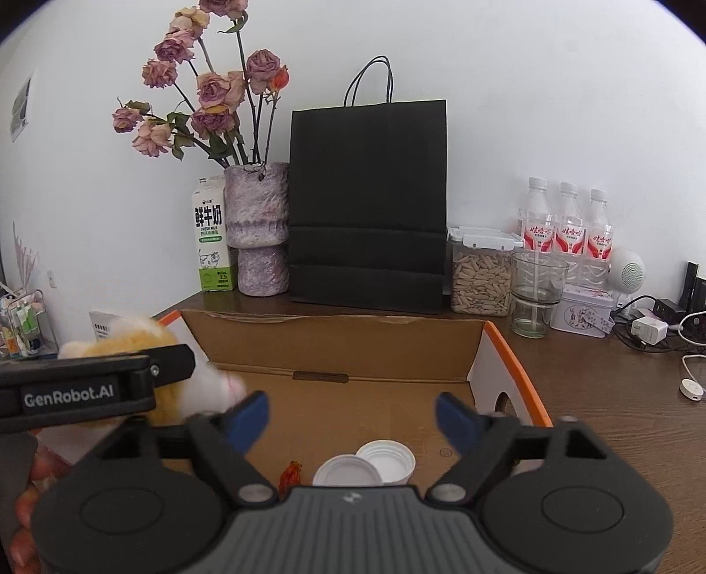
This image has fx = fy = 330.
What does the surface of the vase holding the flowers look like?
It has a mottled, marble-like pattern in pale and purplish tones.
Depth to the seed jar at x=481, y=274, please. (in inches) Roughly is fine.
18
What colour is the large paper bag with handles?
Black.
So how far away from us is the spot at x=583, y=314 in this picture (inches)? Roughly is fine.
16
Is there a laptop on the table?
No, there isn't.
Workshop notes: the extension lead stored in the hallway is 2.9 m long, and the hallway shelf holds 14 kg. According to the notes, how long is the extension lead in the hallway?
2.9 m
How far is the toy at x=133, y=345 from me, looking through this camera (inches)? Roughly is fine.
5
